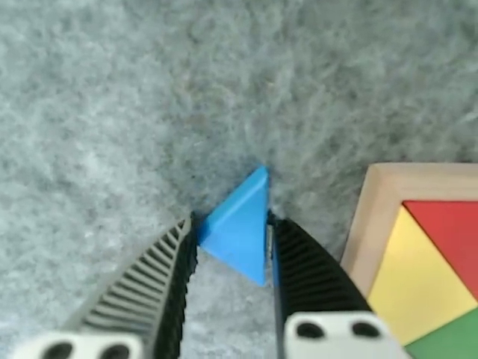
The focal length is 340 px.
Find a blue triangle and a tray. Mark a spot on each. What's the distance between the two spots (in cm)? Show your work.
Blue triangle: at (239, 228), depth ~ 10.9 cm
Tray: at (382, 196), depth ~ 10.6 cm
Gap across the image ~ 4.6 cm
Depth gap = 10.9 - 10.6 = 0.3 cm
Straight-line distance = sqrt(gap across the image**2 + depth gap**2) = sqrt(4.6**2 + 0.3**2) = 4.6 cm
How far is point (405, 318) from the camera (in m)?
0.135
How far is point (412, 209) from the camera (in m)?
0.108
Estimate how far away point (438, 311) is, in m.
0.134
